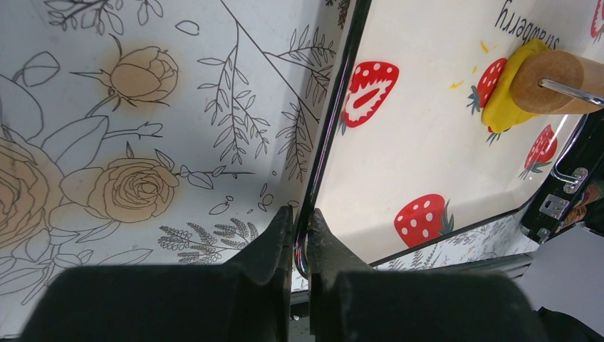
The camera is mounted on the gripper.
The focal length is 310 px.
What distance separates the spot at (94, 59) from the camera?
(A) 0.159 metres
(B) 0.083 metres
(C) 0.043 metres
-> B
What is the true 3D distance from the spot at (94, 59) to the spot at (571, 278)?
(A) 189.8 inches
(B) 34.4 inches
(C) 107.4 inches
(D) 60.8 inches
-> B
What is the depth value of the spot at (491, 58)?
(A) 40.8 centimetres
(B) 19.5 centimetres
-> B
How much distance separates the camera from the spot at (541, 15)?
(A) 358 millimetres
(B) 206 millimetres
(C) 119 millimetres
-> B
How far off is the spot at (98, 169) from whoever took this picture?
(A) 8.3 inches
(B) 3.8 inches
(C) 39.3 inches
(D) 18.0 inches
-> B
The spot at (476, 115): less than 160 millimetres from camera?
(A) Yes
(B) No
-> B
